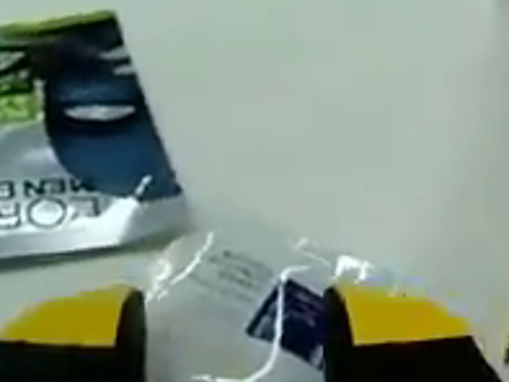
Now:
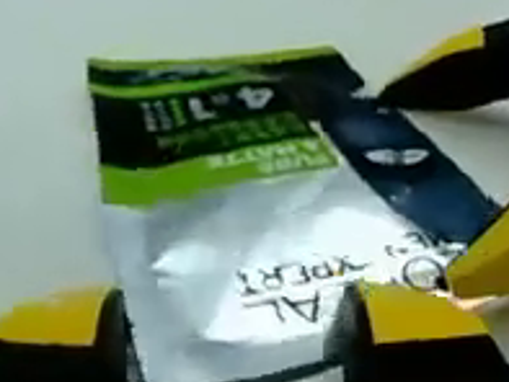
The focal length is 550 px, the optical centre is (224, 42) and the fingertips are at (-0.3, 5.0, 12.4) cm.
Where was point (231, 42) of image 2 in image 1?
[26, 5]
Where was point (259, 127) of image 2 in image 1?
out of view
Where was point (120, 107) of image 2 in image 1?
out of view
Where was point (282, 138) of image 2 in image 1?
[3, 94]
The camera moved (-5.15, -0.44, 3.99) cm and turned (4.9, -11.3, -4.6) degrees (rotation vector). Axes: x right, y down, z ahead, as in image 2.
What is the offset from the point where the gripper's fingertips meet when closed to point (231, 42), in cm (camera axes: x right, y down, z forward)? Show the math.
Same point in image 1: (26, 5)
Lens distortion: too large to triangulate
Depth by eye ≈ 27.3 cm
Right of the camera = (x - centre x) * depth / focal length = (231 - 224) * 27.3 / 550 = 0.3 cm
Down from the camera = (y - centre y) * depth / focal length = (42 - 42) * 27.3 / 550 = 0.0 cm
From the fingertips = (right, down, depth) - fingertips = (0.3, 0.0, 27.3) - (-0.3, 5.0, 12.4) = (0.6, -5.0, 14.9) cm
Between the fingers? no
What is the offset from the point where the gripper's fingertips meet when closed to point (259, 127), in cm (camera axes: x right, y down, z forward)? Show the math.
Same point in image 1: out of view, so can't triangulate
Depth by eye ≈ 19.6 cm
Right of the camera = (x - centre x) * depth / focal length = (259 - 224) * 19.6 / 550 = 1.2 cm
Down from the camera = (y - centre y) * depth / focal length = (127 - 42) * 19.6 / 550 = 3.0 cm
From the fingertips = (right, down, depth) - fingertips = (1.2, 3.0, 19.6) - (-0.3, 5.0, 12.4) = (1.5, -2.0, 7.2) cm
Between the fingers? no
